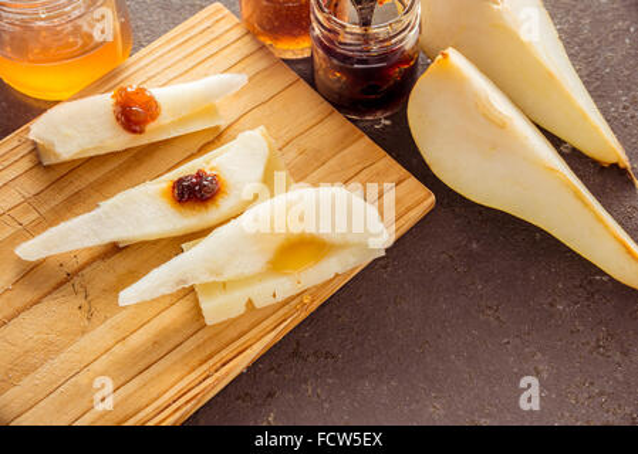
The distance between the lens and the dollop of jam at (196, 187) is 45.8 cm.
